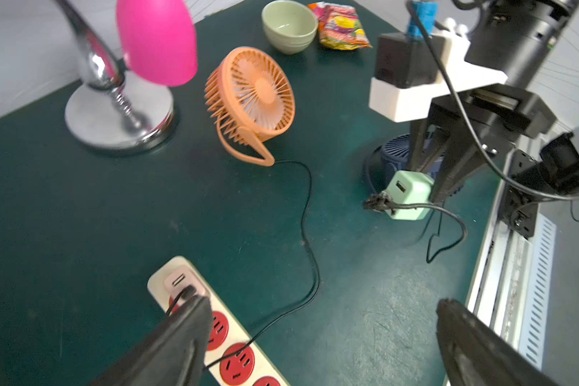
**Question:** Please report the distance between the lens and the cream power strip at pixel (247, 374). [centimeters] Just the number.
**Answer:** 26

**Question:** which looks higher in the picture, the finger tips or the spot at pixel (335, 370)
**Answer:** the finger tips

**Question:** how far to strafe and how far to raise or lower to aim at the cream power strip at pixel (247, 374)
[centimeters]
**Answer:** left by 8, down by 21

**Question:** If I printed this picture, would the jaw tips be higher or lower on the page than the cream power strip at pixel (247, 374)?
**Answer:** higher

